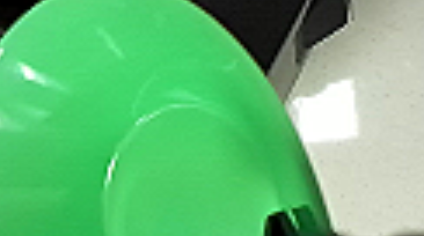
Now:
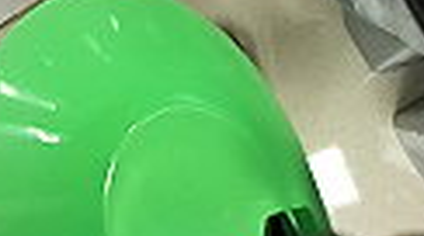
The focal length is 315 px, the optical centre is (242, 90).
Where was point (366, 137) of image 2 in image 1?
out of view
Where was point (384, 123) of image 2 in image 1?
out of view
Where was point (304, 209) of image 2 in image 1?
on the gripper
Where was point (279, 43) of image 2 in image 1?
out of view
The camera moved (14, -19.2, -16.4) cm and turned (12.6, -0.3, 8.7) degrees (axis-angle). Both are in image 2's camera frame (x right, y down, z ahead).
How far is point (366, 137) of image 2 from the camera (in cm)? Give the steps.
Match in image 1: out of view, so can't triangulate
Depth by eye ~ 81.2 cm
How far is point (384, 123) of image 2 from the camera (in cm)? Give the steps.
Match in image 1: out of view, so can't triangulate
Depth by eye ~ 80.1 cm
